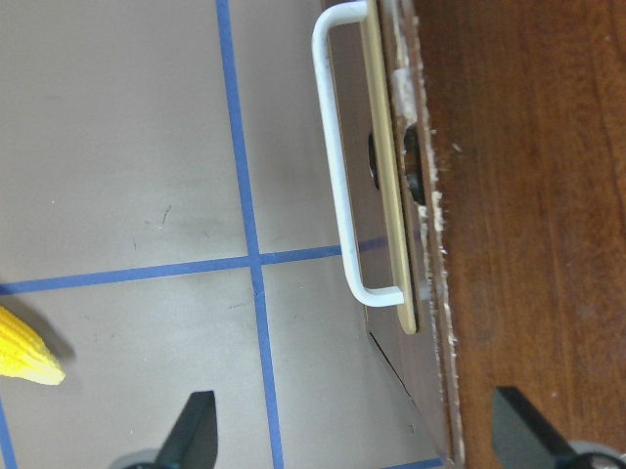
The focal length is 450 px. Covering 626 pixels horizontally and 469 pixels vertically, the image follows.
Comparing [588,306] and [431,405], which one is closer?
[588,306]

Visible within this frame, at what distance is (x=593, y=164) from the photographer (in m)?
0.208

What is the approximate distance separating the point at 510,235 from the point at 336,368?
0.895ft

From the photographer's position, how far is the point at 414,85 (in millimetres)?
197

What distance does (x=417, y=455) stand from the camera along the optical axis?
1.536ft

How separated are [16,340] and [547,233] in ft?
1.277

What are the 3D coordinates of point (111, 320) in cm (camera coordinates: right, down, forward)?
(-18.1, 7.5, 40.4)

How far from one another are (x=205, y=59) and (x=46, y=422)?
13.97 inches

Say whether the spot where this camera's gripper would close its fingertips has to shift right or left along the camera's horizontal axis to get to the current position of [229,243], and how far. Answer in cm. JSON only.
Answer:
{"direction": "left", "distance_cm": 8.9}

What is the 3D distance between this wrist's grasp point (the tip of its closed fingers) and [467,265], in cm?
8.7

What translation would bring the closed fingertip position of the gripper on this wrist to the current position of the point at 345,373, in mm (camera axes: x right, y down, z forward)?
(17, 76, 281)

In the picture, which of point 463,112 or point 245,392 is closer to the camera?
point 463,112

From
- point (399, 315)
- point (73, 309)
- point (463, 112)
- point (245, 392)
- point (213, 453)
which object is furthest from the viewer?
point (245, 392)

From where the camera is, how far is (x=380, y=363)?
0.445 meters

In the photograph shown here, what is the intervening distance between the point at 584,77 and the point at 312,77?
235mm

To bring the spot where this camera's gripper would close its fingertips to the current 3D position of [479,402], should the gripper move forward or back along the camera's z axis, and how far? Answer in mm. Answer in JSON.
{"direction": "forward", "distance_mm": 61}

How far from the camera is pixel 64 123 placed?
1.214 feet

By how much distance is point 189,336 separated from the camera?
41.5 centimetres

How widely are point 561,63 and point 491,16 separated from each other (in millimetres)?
38

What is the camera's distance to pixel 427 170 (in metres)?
0.201

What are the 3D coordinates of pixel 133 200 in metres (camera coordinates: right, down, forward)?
(-0.156, -0.030, 0.388)

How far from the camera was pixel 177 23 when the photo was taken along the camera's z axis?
0.369 metres

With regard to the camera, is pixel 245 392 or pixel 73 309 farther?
pixel 245 392

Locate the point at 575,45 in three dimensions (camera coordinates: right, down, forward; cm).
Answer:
(11.3, -8.3, 19.7)

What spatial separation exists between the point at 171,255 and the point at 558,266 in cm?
30.5

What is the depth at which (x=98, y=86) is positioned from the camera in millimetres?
369

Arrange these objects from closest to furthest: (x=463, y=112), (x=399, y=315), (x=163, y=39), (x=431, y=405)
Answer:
(x=463, y=112) → (x=431, y=405) → (x=399, y=315) → (x=163, y=39)
